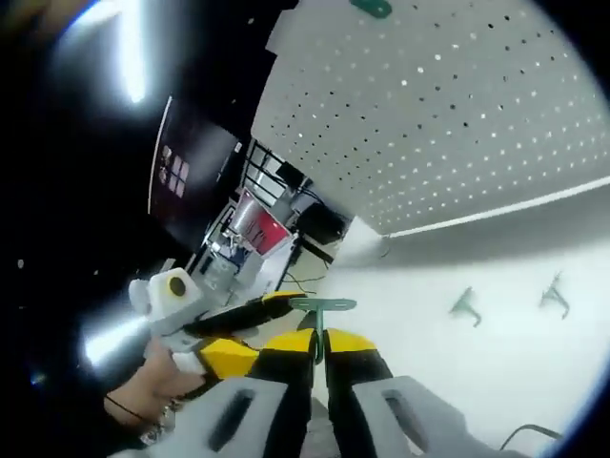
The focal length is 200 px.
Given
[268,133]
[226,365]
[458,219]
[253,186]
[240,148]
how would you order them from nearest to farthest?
[226,365], [458,219], [268,133], [240,148], [253,186]

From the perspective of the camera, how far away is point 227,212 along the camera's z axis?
5.546 m

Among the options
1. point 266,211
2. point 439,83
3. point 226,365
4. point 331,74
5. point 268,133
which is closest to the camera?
point 226,365

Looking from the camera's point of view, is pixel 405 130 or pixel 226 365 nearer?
pixel 226 365

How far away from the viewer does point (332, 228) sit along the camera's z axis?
2.621 m

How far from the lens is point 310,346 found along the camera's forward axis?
0.083 metres

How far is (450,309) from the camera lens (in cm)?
21.5

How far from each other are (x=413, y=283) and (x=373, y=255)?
0.161m

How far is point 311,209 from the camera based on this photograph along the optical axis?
102.52 inches

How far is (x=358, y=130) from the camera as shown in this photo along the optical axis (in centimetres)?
24.2

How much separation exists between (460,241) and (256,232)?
0.732m

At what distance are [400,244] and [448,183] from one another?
18.4cm

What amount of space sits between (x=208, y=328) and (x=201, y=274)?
19.780 ft

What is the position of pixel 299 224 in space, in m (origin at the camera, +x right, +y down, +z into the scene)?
(-0.234, -0.132, 2.750)

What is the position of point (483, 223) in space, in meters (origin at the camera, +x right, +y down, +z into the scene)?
(0.257, -0.016, 0.232)

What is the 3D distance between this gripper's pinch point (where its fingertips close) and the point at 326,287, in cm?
43.5

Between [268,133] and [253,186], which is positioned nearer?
[268,133]

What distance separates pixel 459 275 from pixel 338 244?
2.320 m

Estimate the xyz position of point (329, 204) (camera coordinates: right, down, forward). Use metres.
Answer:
(0.162, -0.389, 2.618)

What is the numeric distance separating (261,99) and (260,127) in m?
0.067

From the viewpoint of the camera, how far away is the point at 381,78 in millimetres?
162

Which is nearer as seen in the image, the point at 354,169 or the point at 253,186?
the point at 354,169

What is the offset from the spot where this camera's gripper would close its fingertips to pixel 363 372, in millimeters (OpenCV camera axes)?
(6, -3, -66)

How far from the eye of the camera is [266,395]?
1.86 inches

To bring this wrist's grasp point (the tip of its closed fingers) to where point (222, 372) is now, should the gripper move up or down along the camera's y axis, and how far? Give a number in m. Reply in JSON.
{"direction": "down", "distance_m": 0.041}

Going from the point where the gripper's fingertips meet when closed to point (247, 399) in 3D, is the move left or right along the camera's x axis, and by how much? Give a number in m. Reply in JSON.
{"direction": "left", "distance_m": 0.034}

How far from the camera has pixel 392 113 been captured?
0.195 metres
